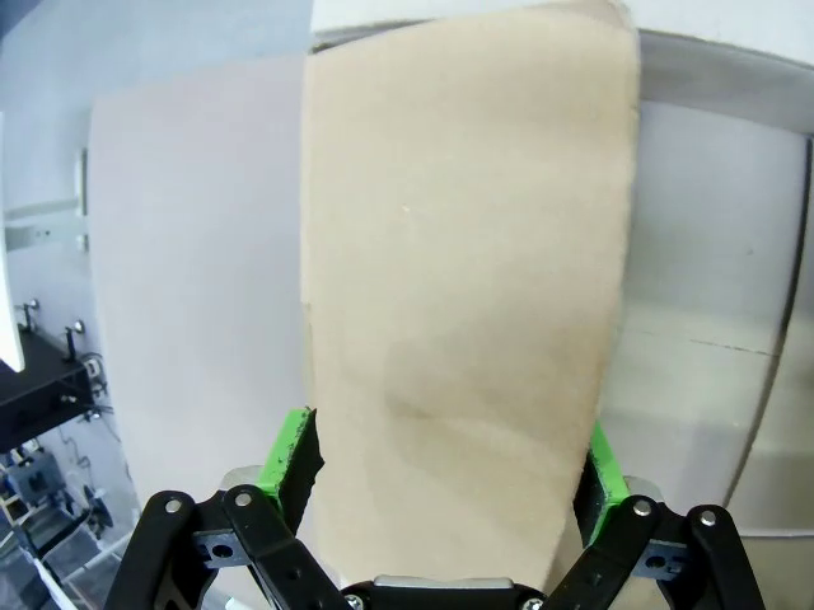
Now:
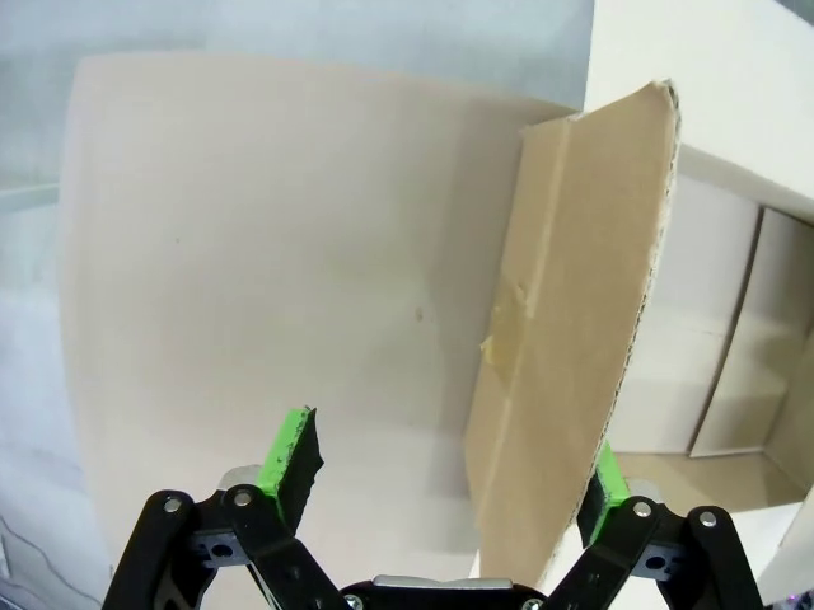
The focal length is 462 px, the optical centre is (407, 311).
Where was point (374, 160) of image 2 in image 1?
[274, 149]
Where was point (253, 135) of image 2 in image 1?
[191, 142]
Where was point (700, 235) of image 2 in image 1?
[698, 190]
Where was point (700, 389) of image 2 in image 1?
[729, 436]
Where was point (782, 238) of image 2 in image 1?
out of view
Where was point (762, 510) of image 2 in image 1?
out of view
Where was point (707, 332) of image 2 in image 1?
[735, 346]
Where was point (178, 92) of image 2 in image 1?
[146, 114]
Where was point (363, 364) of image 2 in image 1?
[288, 358]
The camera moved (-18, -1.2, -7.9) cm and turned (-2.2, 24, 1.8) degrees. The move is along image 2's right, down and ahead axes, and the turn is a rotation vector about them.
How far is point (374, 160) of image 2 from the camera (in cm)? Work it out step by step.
Same point in image 1: (274, 149)
Lens distortion: too large to triangulate
Depth by eye ≈ 30.3 cm
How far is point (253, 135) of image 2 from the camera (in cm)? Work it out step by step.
Same point in image 1: (191, 142)
Lens distortion: too large to triangulate
Depth by eye ≈ 29.6 cm
